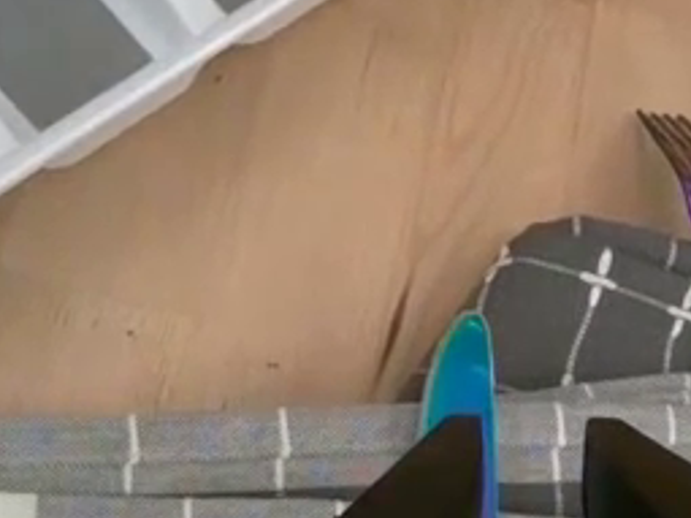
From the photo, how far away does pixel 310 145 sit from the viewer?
9.56 inches

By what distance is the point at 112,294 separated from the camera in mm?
218

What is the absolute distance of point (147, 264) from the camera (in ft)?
0.729

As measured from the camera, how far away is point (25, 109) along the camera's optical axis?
0.216 metres

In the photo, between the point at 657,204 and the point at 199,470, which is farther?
the point at 657,204

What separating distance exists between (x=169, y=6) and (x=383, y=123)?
6.4 cm

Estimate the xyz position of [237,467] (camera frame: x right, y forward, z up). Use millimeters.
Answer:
(-24, 202, -48)

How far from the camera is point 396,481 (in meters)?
0.083

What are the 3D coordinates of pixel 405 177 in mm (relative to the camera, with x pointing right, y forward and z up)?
(17, 247, 23)

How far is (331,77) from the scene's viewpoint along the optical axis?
25.1 cm

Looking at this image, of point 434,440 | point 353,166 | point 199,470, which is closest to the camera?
point 434,440

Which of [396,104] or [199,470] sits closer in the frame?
[199,470]

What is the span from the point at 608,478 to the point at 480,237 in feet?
0.548

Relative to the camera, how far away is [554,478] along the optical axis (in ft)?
0.694

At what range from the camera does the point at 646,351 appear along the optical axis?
237mm

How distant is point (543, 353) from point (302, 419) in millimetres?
67

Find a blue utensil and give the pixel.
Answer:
(462, 397)

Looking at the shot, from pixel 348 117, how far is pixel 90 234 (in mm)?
76
